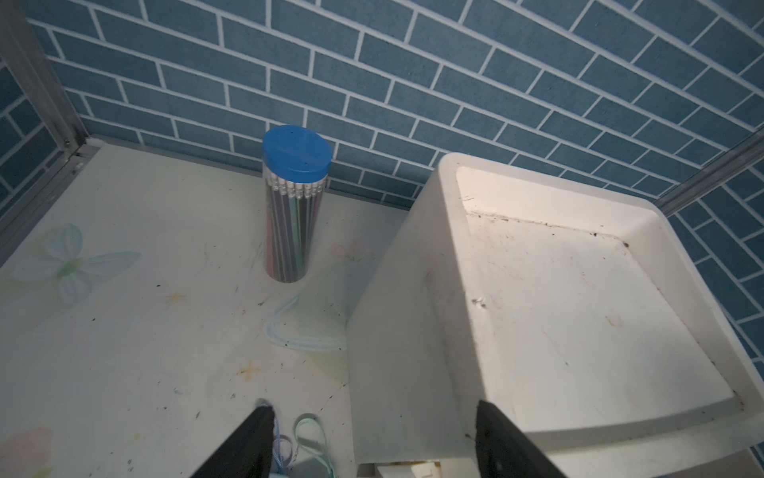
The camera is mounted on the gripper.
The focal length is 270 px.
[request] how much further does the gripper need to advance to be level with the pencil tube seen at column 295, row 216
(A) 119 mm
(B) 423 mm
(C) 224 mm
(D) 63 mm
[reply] C
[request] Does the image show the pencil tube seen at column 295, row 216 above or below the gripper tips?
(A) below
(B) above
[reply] B
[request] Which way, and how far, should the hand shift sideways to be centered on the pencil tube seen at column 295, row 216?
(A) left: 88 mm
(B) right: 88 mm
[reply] A
